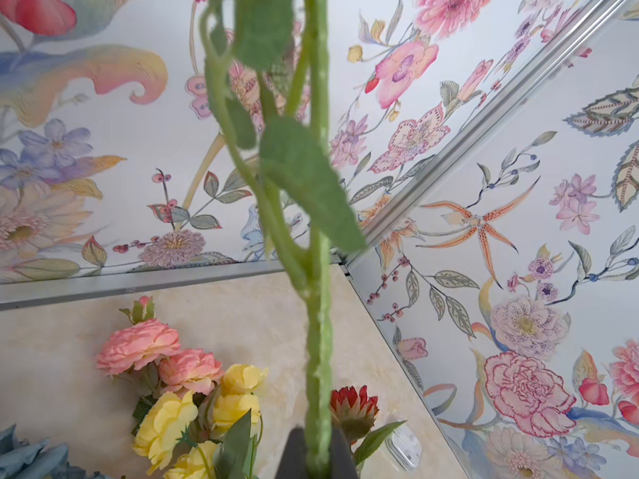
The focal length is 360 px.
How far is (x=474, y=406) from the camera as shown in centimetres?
72.3

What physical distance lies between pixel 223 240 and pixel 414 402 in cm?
46.3

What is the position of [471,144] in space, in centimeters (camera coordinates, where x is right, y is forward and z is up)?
(30.0, 71.0, 17.4)

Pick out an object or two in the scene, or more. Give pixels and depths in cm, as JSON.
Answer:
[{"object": "red bloom", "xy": [356, 408], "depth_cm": 47.8}]

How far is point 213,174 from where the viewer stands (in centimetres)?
42.1

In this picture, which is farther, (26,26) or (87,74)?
(87,74)

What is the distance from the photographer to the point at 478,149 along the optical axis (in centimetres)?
71.8

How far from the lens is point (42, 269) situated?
0.392m

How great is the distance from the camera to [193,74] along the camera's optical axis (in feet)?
1.023

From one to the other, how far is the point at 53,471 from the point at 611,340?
0.754 meters

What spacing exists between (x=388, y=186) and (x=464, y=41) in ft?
0.947

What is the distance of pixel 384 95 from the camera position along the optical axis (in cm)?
48.0

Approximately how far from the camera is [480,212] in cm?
71.6

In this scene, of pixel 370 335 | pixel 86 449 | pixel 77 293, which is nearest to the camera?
pixel 86 449

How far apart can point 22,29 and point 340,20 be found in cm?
25.3

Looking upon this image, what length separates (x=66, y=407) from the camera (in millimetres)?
332

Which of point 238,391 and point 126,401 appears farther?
point 238,391

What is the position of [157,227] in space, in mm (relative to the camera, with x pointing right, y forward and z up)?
(-198, 438, 13)
